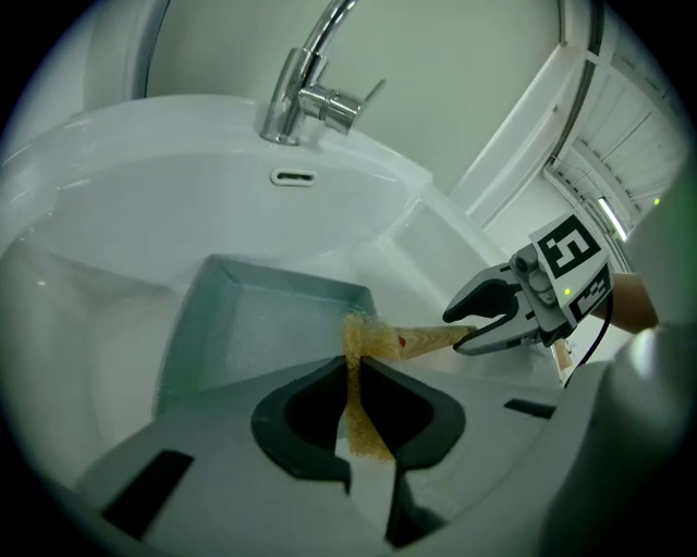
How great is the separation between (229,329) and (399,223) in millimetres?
361

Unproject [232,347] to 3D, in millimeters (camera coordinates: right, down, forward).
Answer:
(-116, 69, 136)

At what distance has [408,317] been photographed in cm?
26.7

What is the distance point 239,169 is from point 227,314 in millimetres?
146

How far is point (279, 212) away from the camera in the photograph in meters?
0.172

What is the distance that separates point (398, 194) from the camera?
29.0cm

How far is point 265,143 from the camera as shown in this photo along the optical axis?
0.456ft

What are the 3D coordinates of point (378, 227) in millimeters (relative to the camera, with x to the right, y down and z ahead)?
(58, -101, 320)

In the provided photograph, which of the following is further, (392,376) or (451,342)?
(451,342)

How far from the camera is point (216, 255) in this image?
0.480 ft

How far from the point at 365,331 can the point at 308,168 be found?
0.177 metres

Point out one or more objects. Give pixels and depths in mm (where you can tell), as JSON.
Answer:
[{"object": "handle", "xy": [429, 341], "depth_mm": 184}, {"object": "thin yellow sponge", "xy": [358, 424], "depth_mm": 97}, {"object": "chrome faucet", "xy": [298, 93]}]

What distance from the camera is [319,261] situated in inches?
10.02

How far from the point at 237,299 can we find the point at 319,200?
15.6 centimetres

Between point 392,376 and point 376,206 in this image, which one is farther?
point 376,206

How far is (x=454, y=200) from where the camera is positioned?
1092 millimetres

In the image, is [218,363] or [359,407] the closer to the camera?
[359,407]

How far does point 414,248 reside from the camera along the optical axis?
0.354 meters
